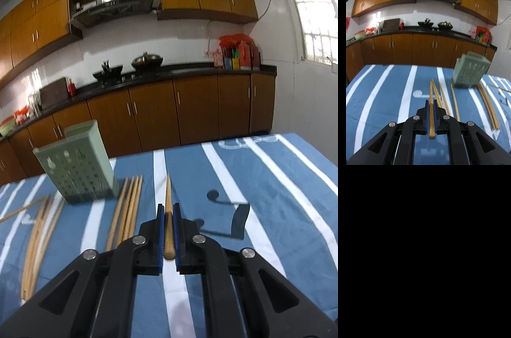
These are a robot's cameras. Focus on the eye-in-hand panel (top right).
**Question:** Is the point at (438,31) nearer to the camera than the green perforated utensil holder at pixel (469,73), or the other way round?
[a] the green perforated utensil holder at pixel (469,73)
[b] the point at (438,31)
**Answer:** a

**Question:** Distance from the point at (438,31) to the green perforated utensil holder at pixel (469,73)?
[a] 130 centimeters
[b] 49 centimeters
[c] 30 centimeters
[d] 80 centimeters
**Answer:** a

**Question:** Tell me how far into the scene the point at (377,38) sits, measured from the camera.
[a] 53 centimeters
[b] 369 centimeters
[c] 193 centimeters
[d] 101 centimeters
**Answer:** d

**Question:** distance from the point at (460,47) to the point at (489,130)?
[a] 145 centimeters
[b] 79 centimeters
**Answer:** a

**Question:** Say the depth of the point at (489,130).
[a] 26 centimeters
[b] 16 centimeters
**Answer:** b

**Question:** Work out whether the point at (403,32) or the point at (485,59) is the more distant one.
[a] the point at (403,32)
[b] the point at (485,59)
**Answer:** a

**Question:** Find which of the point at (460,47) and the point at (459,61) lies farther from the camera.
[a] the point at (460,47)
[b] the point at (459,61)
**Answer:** a

